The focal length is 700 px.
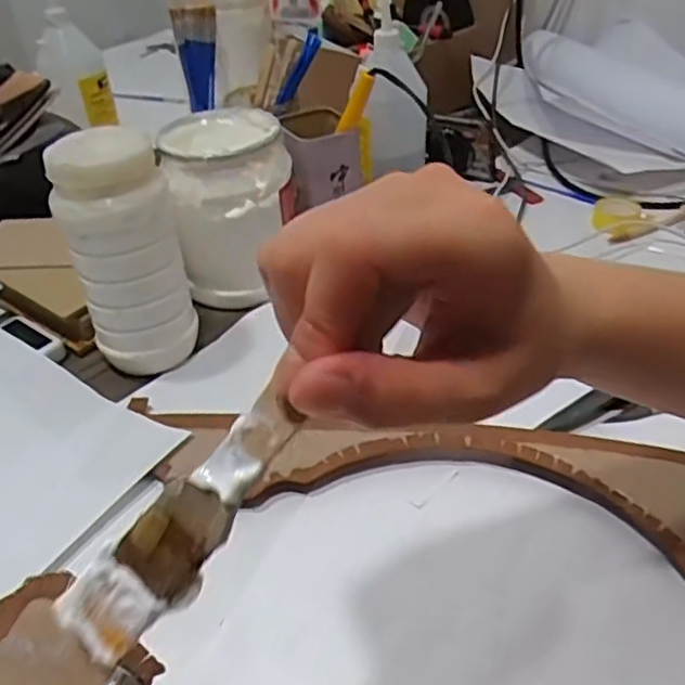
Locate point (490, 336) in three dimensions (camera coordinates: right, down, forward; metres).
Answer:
(0.043, -0.002, 0.201)

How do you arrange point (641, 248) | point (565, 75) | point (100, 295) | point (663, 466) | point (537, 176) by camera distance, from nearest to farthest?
1. point (663, 466)
2. point (100, 295)
3. point (641, 248)
4. point (537, 176)
5. point (565, 75)

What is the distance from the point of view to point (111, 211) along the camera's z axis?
473 millimetres

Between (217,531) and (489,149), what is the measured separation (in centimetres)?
68.2

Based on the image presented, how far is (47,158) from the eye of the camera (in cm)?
47.1

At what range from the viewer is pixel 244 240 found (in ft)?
2.01

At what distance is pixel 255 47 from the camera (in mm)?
1052

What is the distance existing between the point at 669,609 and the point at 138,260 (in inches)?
15.96

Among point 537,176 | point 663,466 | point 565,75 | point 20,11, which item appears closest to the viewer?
point 663,466

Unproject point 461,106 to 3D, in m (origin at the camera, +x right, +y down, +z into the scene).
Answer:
(0.174, -0.346, 1.023)

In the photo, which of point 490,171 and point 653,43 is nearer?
point 490,171

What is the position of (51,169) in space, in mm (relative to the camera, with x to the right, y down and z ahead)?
(-194, -115, 465)

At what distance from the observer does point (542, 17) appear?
1250 millimetres

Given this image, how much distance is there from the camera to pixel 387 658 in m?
0.35

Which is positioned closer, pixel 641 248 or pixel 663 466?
pixel 663 466

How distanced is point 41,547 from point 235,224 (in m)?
0.30

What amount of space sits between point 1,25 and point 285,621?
6.710 feet

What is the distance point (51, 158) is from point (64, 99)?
1.533 ft

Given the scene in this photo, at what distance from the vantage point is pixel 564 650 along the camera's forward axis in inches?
14.06

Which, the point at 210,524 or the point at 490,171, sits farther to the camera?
the point at 490,171

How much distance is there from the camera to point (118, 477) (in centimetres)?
49.0

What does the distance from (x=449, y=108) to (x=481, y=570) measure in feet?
2.60

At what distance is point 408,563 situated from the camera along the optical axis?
40.6 cm
